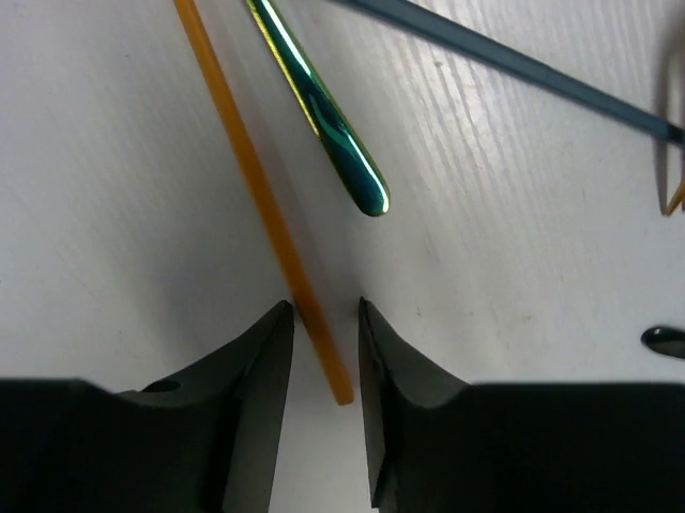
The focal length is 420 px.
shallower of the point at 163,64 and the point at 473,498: The point at 473,498.
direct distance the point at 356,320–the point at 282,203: 4.9cm.
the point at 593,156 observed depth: 12.7cm.
